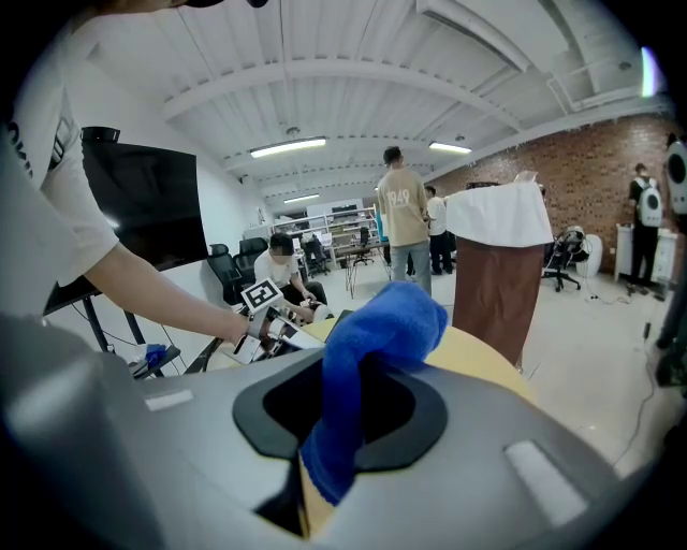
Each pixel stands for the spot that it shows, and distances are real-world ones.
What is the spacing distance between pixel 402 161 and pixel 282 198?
411.6 centimetres

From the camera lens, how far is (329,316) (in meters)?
1.395

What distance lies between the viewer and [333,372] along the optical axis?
0.077 metres

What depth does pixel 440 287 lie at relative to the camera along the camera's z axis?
221.9 centimetres

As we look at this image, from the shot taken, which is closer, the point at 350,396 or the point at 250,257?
the point at 350,396

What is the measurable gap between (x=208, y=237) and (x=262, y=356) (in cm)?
250.4

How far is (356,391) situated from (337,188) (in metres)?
5.261

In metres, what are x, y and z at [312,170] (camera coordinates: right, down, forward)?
(-0.860, -2.730, 3.951)

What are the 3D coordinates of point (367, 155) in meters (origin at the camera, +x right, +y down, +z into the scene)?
(0.577, -2.899, 3.546)

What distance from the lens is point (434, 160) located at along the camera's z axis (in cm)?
402.0

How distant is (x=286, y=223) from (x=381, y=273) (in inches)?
120.31

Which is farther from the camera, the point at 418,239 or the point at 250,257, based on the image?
the point at 250,257

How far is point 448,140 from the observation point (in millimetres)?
2869

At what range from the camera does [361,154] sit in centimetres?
347.2

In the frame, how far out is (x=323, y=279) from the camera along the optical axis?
3667 millimetres

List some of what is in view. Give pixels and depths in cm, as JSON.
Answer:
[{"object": "blue cloth", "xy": [375, 332], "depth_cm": 8.2}]

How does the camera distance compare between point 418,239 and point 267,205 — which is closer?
point 418,239

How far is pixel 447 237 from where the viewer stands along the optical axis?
8.413ft
